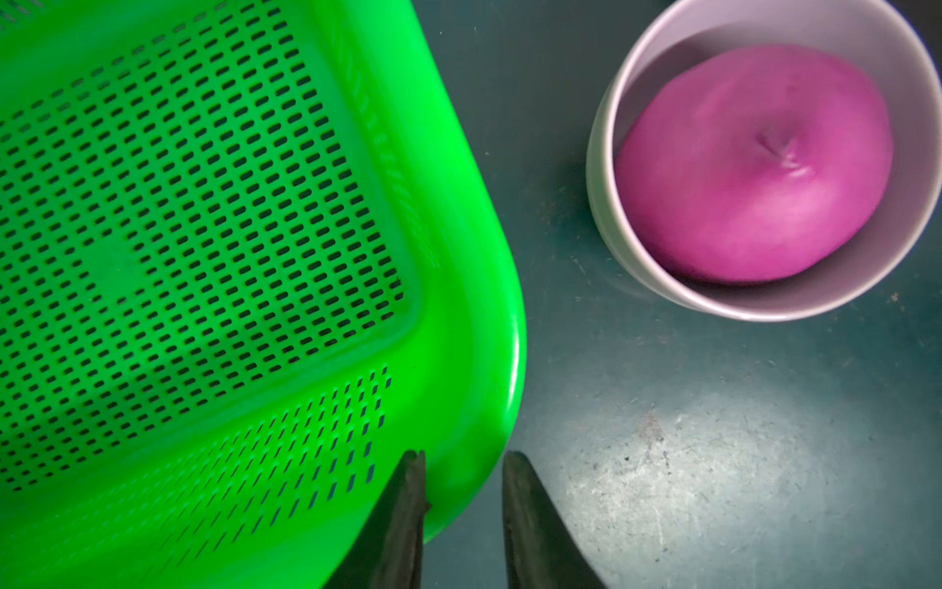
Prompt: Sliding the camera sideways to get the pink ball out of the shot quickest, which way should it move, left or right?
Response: Left.

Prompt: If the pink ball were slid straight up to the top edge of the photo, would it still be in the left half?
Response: No.

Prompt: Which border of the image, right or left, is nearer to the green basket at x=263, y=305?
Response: Left.

